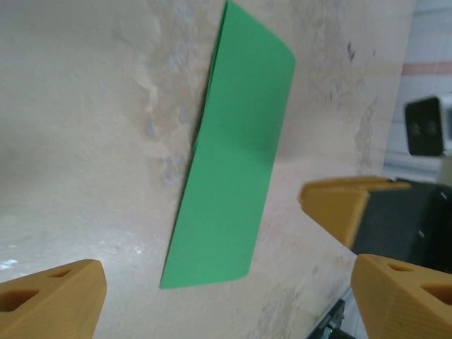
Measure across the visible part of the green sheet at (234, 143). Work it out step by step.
Physical size ≈ 20.6 cm
Edge pixels: (203, 283), (262, 26)
Apparent size = √((262 - 203)² + (283 - 26)²) = 264 px
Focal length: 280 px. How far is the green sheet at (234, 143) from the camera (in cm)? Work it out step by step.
Depth = focal length · physical size / apparent size = 280 · 20.6 / 264 = 21.8 cm
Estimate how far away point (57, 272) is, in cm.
8.2
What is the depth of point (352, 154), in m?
0.438
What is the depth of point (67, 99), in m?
0.120
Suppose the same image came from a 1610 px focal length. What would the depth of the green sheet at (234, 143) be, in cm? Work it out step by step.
Depth = focal length · physical size / apparent size = 1610 · 20.6 / 264 = 125.6 cm
